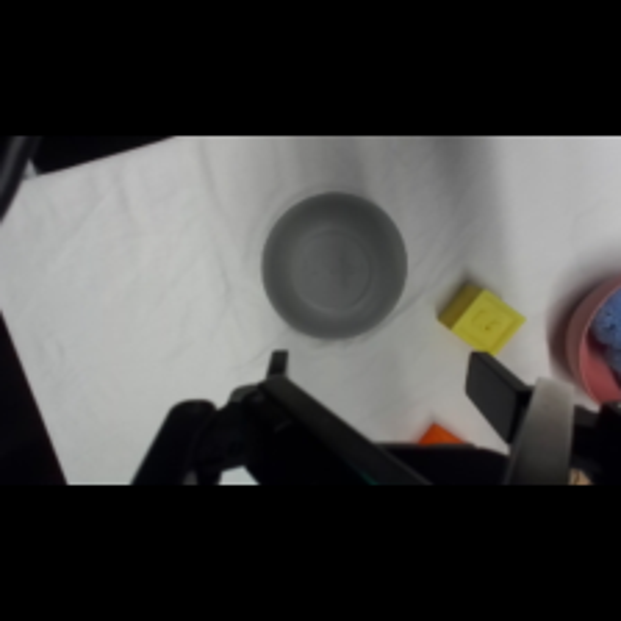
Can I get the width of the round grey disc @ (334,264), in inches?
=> Best guess: 6.4 in.
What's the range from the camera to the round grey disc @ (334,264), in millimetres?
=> Close to 346 mm.
